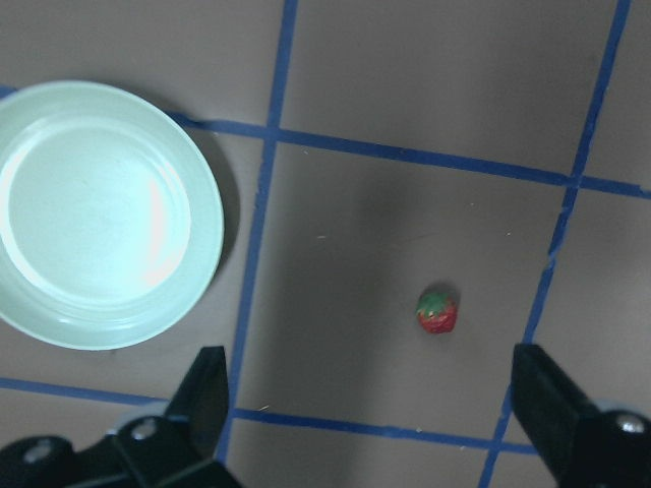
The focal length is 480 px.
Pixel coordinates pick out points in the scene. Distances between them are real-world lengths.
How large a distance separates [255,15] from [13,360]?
1.104 feet

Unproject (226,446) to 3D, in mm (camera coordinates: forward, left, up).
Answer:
(416, 94, -179)

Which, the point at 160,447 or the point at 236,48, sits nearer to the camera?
the point at 160,447

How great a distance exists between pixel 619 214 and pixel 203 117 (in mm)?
333

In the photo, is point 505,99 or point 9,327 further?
point 9,327

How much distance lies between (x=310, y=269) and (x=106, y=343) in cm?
16.7

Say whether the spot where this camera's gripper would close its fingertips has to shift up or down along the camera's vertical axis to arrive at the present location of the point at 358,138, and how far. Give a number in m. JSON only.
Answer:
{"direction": "up", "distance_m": 0.117}

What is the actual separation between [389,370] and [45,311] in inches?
10.94

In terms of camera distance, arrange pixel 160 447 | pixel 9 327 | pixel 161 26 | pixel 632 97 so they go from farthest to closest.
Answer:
pixel 9 327 > pixel 632 97 > pixel 161 26 > pixel 160 447

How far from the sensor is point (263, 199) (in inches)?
14.44

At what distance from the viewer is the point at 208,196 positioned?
0.34 meters

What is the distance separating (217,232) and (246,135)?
0.247 feet

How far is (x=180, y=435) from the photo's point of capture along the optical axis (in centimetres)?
10.3

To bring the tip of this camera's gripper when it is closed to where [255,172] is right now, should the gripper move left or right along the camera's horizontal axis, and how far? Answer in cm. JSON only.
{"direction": "left", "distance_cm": 7.1}

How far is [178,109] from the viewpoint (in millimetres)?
349

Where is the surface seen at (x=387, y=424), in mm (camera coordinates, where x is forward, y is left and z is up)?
(417, -47, -160)

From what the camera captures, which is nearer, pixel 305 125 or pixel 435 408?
pixel 305 125

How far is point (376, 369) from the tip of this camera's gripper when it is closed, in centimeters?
25.6

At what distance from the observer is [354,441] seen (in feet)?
1.38

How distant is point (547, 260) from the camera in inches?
15.20

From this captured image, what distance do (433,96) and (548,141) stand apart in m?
0.10

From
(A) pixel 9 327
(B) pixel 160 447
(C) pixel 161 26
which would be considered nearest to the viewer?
(B) pixel 160 447

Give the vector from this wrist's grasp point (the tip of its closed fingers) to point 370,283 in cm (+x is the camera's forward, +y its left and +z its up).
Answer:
(22.7, -1.9, 0.5)

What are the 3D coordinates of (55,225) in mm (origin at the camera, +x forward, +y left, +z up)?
(358, 210, 13)

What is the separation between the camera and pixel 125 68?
34.1 centimetres

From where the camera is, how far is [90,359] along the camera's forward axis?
1.288 ft

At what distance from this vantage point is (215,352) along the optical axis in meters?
0.14
